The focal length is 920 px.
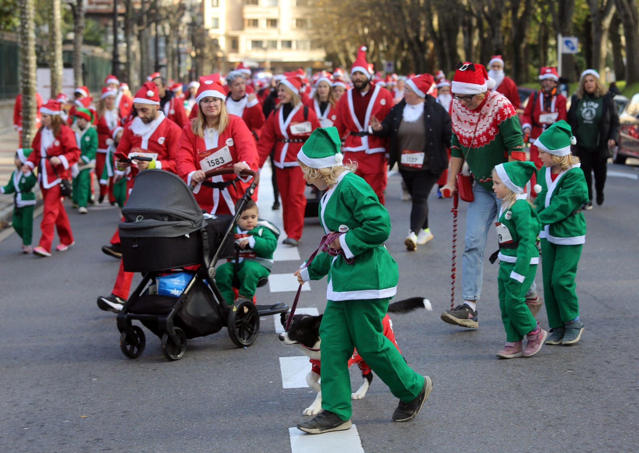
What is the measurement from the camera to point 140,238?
616cm

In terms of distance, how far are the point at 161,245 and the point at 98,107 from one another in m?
10.6

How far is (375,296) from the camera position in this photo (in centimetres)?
473

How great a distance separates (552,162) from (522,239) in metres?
0.74

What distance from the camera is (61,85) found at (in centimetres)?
2380

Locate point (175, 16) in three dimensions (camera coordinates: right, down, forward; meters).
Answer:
(-9.18, -13.38, 59.09)

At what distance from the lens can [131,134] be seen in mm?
8469

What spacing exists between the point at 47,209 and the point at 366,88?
4075 millimetres

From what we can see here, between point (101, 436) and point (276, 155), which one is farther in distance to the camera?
point (276, 155)

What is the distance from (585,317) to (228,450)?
3656 millimetres

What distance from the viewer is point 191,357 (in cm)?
652

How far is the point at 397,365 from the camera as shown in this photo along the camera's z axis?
4848mm

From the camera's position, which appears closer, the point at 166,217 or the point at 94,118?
the point at 166,217

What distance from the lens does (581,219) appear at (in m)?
6.54

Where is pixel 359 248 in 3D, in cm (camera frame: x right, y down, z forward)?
(20, 11, 468)

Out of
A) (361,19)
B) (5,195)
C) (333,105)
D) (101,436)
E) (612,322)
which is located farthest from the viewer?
(361,19)

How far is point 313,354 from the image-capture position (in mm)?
5090

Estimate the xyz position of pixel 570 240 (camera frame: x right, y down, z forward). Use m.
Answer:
(1.75, 0.10, 6.46)

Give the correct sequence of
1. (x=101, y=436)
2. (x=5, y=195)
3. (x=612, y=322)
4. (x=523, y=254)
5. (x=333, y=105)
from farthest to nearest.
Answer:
1. (x=5, y=195)
2. (x=333, y=105)
3. (x=612, y=322)
4. (x=523, y=254)
5. (x=101, y=436)

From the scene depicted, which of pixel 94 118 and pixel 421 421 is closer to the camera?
pixel 421 421

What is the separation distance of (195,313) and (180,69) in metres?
65.5

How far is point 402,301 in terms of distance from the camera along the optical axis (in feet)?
18.2

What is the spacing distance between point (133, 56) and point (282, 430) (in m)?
38.2
